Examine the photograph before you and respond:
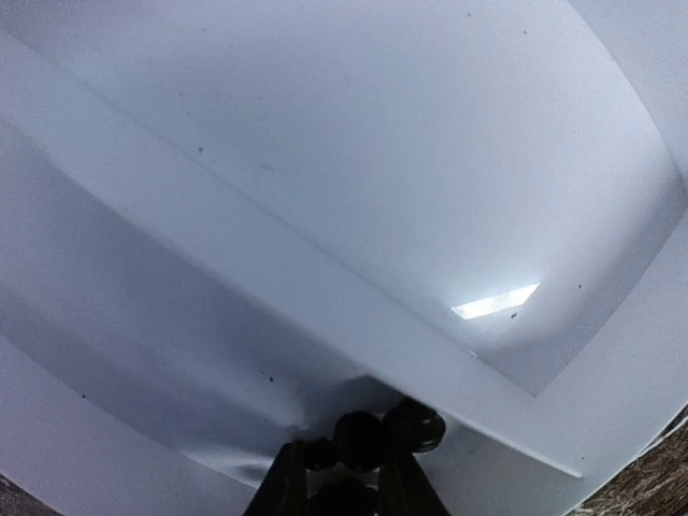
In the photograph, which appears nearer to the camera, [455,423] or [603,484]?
[603,484]

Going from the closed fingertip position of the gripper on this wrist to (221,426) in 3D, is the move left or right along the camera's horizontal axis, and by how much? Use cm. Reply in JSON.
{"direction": "left", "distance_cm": 3.3}

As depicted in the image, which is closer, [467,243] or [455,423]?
[467,243]

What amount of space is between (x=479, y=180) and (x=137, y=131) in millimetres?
70

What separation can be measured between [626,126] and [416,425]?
88 mm

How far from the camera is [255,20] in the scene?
0.187 feet

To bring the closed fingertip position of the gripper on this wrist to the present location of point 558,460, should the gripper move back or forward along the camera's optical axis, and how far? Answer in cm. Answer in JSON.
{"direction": "back", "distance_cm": 2.4}

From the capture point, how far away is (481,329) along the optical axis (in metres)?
0.083

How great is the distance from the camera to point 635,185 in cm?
7.1

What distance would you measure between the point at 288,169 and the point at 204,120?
0.74 inches

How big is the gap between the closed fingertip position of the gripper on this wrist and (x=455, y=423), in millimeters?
33

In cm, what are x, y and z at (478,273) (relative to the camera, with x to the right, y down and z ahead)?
(3.2, 0.3, 7.8)

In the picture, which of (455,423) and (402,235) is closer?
(402,235)

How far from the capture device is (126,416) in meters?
0.089

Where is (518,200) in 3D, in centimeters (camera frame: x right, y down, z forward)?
(3.9, -1.3, 7.2)

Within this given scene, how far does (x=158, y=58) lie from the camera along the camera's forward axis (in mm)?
58

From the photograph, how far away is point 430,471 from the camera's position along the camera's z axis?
0.103m

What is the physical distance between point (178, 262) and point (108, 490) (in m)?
0.063

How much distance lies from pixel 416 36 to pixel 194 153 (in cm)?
4.8

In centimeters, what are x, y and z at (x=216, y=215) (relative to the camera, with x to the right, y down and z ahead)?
(-2.2, -0.8, 6.6)

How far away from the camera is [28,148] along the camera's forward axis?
61mm

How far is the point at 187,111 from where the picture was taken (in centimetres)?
6.3

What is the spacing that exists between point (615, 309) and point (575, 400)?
2.9 centimetres

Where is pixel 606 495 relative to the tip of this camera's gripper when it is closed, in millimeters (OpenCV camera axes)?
(148, 77, 44)

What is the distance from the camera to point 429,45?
60mm
